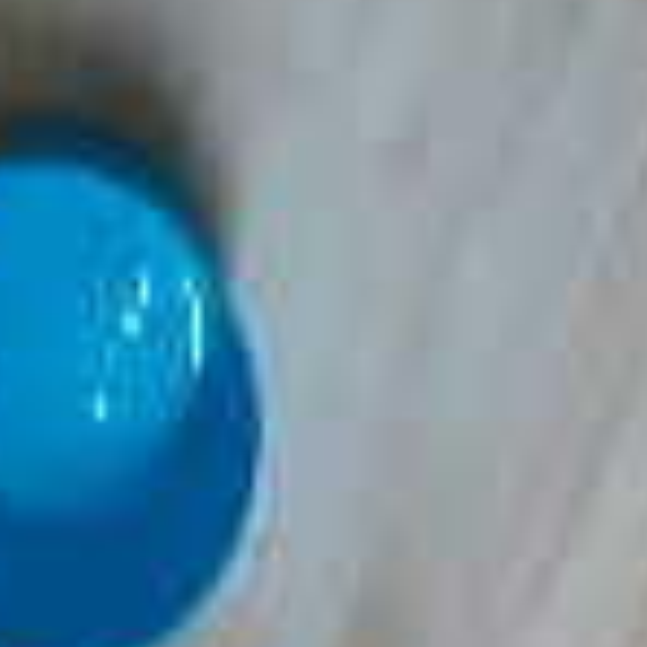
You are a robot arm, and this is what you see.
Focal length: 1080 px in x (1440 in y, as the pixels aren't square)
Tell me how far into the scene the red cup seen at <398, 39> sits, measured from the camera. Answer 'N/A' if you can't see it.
N/A
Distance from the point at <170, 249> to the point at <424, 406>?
Roughly 9.4 cm.
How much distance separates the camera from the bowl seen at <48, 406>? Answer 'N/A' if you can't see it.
I'd estimate 35.0 cm.
